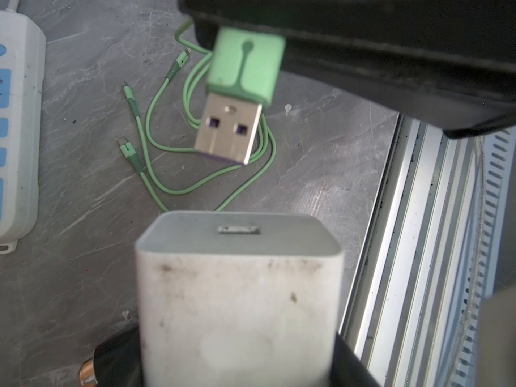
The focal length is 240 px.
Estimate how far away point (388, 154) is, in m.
0.271
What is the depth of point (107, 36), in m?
0.254
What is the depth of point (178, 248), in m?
0.060
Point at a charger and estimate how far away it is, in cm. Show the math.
Position in the image: (235, 303)
Edge pixels: (138, 308), (337, 308)
Apparent size = 337 - 138 = 199 px
Physical size ≈ 5.0 cm
Distance from the camera = focal length × physical size / apparent size = 240 × 5.0 / 199 = 6.0 cm
